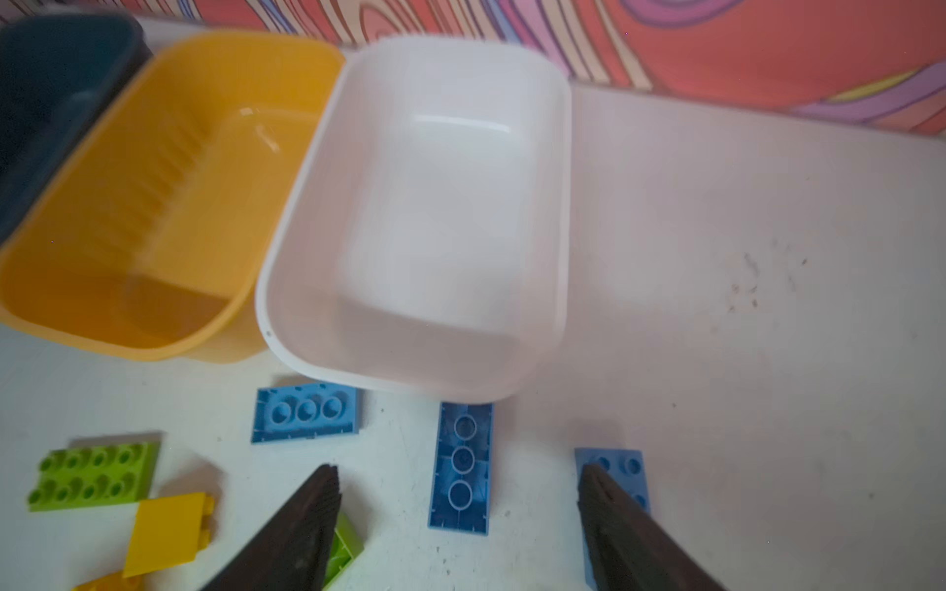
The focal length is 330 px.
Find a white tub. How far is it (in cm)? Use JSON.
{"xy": [412, 286], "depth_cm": 24.4}
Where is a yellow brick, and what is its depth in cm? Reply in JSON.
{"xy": [169, 536], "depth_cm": 17.7}
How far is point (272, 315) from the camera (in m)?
0.174
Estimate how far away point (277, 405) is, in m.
0.210
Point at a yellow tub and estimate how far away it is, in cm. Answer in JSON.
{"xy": [133, 255], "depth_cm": 25.9}
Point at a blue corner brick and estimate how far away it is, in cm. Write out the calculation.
Pixel: (464, 432)
Endpoints: (434, 467), (490, 469)
Span in pixels = sqrt((490 - 434)^2 + (469 - 467)^2) = 56 px
Actual span: about 3.1 cm
Depth = focal length * actual span / span in pixels = 330 * 3.1 / 56 = 18.3 cm
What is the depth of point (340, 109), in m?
0.229
